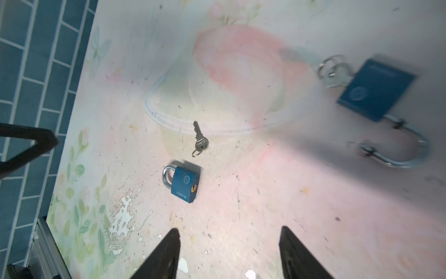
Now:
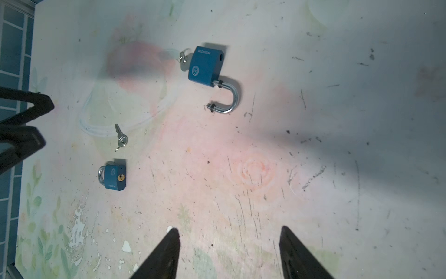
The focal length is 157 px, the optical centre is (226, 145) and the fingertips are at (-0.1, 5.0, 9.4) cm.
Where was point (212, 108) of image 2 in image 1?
[370, 153]
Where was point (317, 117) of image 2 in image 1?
out of view
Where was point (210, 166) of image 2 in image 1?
[339, 226]
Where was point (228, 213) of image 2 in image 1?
out of view
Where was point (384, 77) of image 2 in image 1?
out of view
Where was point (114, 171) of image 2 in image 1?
[188, 179]
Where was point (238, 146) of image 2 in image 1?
[403, 219]
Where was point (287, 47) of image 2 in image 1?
out of view
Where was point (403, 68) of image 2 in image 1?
out of view
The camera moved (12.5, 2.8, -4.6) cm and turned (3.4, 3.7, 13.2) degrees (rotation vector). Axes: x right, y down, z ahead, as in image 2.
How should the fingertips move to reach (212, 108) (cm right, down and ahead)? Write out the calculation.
Same point in image 1: (370, 153)
Lens distortion: small
Without the rotation = (370, 153) rotated by (-3.4, -3.7, -13.2) degrees = (351, 131)
Shift in x = 351 - 212 = 139 px
Pixels from centre = 351 - 226 = 125 px
Depth = (focal length × move right - pixels from centre × move ahead) / shift = (157 × 12.5 - 125 × (-4.6)) / 139 = (1962.5 - (-575)) / 139 = 2537.5 / 139 = 18.3 cm
Right of the camera ≈ -1.7 cm
Down from the camera ≈ -4.1 cm
Offset = (right, down, depth) - fingertips = (-1.7, -4.1, 18.3) - (-0.1, 5.0, 9.4) = (-1.6, -9.1, 8.9) cm
Between the fingers? no
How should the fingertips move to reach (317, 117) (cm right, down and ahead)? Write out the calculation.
Same point in image 1: out of view, so can't triangulate
Depth ≈ 14.3 cm
Right of the camera ≈ 8.2 cm
Down from the camera ≈ -2.4 cm
Offset = (right, down, depth) - fingertips = (8.2, -2.4, 14.3) - (-0.1, 5.0, 9.4) = (8.3, -7.4, 4.9) cm
Between the fingers? no
